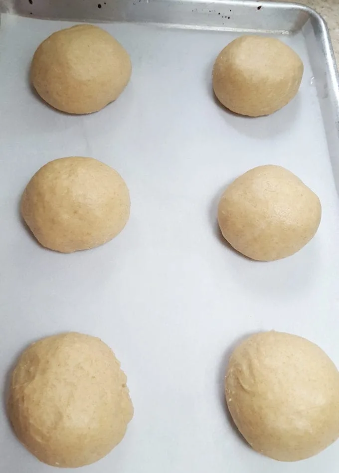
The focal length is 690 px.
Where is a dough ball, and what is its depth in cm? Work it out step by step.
Position in the image: (69, 399)
Edges: (63, 334), (75, 466)
Apparent size = √((75 − 63)² + (466 − 334)²) = 133 px
True size ≈ 9.0 cm
Depth = focal length × true size / apparent size = 690 × 9.0 / 133 = 46.7 cm
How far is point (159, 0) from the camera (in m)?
0.615
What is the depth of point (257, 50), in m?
0.574
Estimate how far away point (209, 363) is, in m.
0.512
